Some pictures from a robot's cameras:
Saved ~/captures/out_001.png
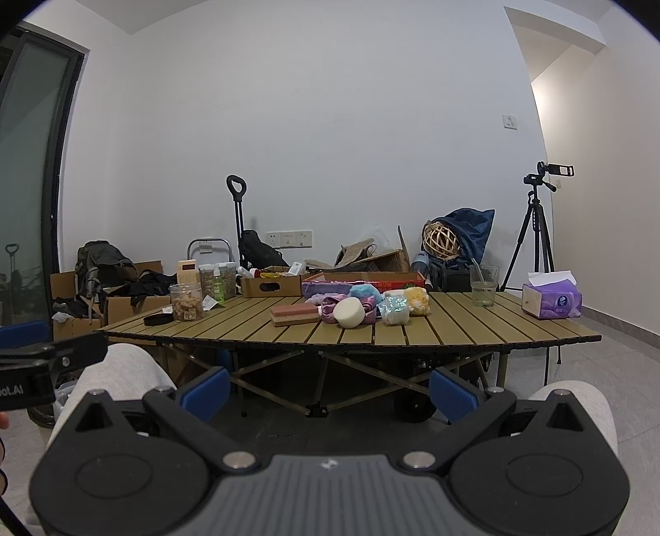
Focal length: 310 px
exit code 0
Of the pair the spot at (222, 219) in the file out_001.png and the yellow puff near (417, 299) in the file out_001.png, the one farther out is the spot at (222, 219) in the file out_001.png.
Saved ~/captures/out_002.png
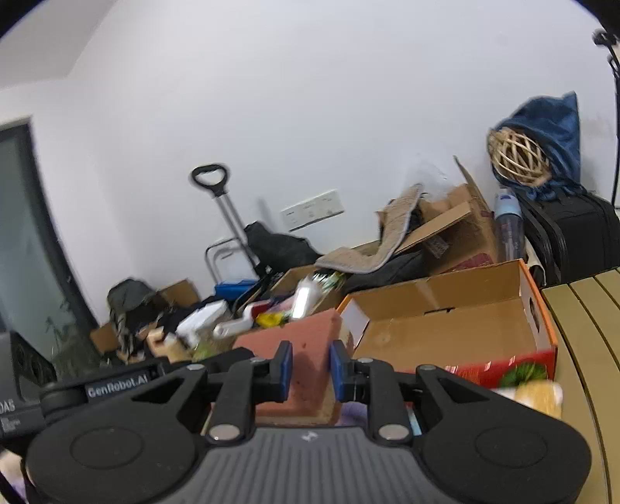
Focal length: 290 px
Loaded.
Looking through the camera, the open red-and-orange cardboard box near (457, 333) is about 0.406 m away.
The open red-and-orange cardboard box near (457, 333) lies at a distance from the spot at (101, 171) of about 2.117 m.
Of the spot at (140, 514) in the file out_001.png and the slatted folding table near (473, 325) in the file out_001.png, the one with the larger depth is the slatted folding table near (473, 325) in the file out_001.png.
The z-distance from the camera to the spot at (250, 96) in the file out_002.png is 0.979 m.
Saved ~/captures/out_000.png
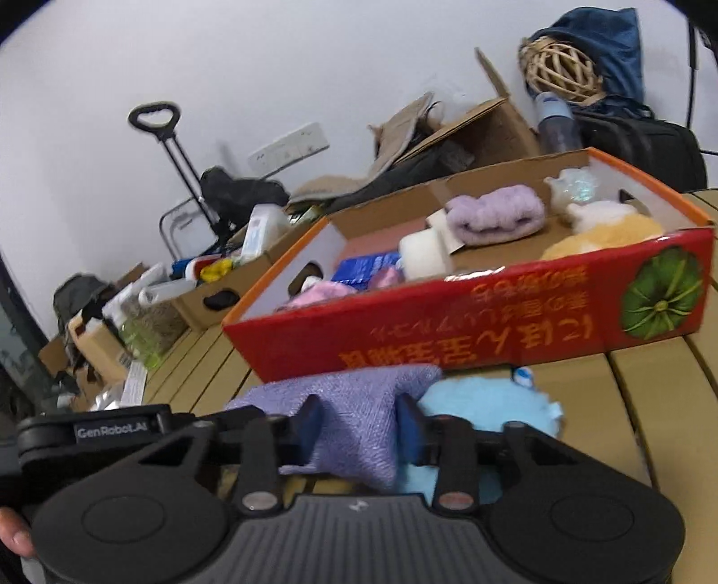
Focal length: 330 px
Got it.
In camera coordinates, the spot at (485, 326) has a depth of 0.166 m.
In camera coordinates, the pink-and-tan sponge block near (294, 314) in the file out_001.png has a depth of 0.667 m.
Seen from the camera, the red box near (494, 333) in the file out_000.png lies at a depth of 0.167 m.
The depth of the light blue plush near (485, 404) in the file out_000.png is 0.132 m.
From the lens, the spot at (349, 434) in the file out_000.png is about 0.131 m away.
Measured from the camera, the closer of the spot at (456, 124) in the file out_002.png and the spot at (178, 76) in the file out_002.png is the spot at (456, 124) in the file out_002.png.
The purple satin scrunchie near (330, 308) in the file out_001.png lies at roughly 0.663 m from the camera.
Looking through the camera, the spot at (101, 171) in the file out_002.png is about 1.461 m away.
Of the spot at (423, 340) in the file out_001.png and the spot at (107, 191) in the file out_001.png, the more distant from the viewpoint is the spot at (107, 191) in the file out_001.png.
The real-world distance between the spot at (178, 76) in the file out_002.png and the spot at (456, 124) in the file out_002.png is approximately 1.242 m.
